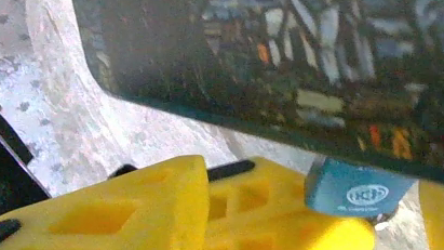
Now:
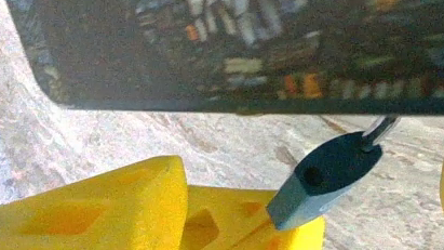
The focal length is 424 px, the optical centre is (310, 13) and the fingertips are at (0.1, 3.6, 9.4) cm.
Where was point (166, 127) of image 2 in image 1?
[214, 138]
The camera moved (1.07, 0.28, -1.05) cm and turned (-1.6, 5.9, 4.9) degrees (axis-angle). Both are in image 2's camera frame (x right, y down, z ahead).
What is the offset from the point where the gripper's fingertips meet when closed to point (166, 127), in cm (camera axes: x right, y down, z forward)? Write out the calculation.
Same point in image 1: (214, 138)
Lens distortion: small
With the camera's turn undone = (214, 138) rotated by (1.6, -5.9, -4.9) degrees = (179, 138)
Parallax in x = 179 - 166 = 13 px
Pixels from centre = 179 - 310 = -131 px
Depth = (focal length · move right - pixels from centre · move ahead) / parallax = (424 · 1.07 - (-131) · (-1.05)) / 13 = (453.68 - 137.55) / 13 = 316.13 / 13 = 24.3 cm
Right of the camera = (x - centre x) · depth / focal length = (166 - 310) · 24.3 / 424 = -8.3 cm
Down from the camera = (y - centre y) · depth / focal length = (127 - 13) · 24.3 / 424 = 6.5 cm
Offset = (right, down, depth) - fingertips = (-8.3, 6.5, 24.3) - (0.1, 3.6, 9.4) = (-8.4, 2.9, 14.9) cm
Between the fingers? no
